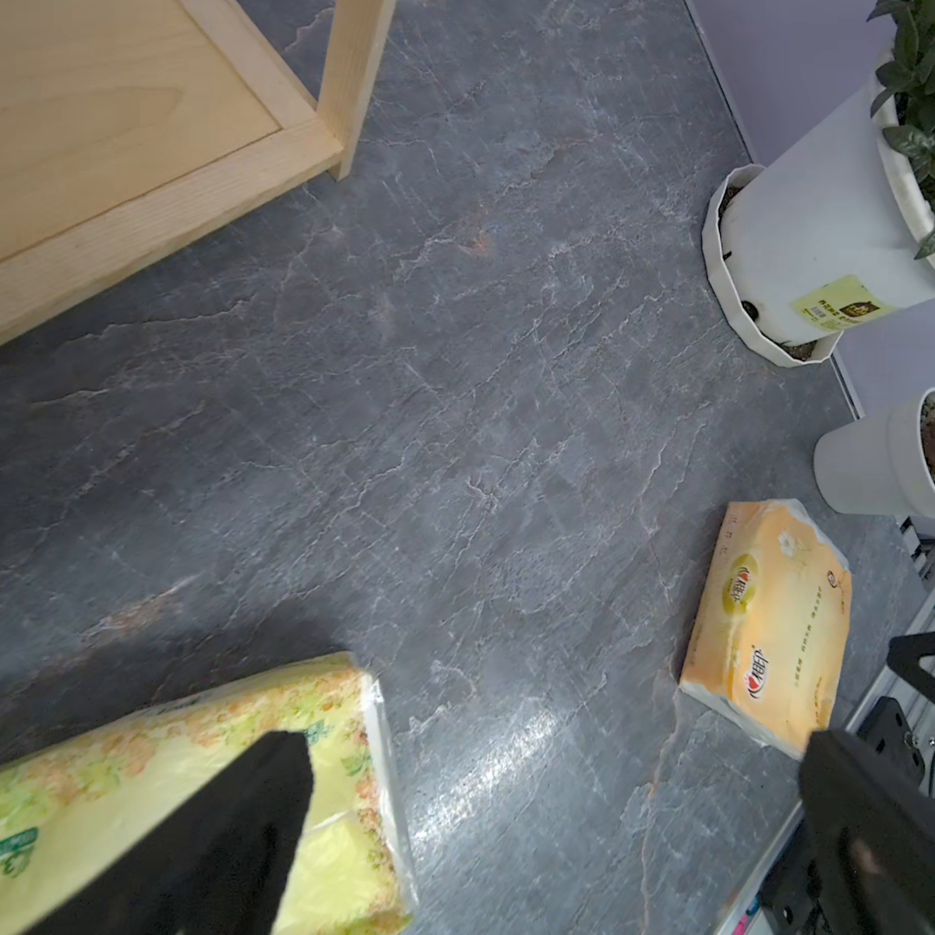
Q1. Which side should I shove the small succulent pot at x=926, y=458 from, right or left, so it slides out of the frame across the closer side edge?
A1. left

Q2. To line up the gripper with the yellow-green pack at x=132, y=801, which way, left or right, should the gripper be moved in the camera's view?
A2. left

